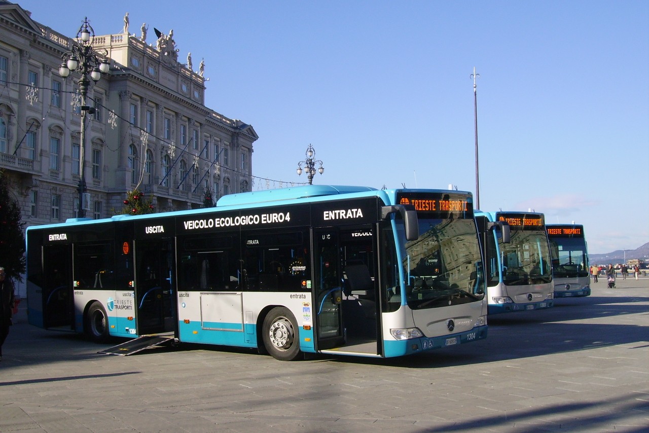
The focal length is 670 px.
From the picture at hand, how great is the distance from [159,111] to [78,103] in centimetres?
1226

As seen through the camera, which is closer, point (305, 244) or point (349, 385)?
point (349, 385)

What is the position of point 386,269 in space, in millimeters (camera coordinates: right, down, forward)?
(920, 799, 10008)

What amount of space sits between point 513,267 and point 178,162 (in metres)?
47.6

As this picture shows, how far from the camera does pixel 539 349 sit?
494 inches

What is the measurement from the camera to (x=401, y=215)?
9.98m

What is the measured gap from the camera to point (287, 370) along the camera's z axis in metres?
10.5

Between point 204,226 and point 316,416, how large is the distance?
647cm

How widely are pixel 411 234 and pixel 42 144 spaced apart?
129 ft

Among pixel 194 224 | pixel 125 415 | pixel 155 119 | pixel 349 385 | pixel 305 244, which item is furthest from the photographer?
pixel 155 119

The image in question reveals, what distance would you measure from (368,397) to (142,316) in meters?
7.58

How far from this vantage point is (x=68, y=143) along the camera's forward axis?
45.7 m

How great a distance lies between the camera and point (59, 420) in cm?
724

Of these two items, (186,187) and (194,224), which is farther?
(186,187)

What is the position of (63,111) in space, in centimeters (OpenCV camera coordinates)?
(-1758, -709, 4516)

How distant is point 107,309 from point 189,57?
2160 inches

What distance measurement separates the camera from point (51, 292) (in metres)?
16.5

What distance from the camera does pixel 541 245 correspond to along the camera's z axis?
738 inches

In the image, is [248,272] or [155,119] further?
[155,119]

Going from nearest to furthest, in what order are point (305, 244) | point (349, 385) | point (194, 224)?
1. point (349, 385)
2. point (305, 244)
3. point (194, 224)

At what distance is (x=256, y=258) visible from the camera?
11.9 m

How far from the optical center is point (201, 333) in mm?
12898

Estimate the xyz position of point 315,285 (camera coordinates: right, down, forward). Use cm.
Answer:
(-15, 112, 1095)
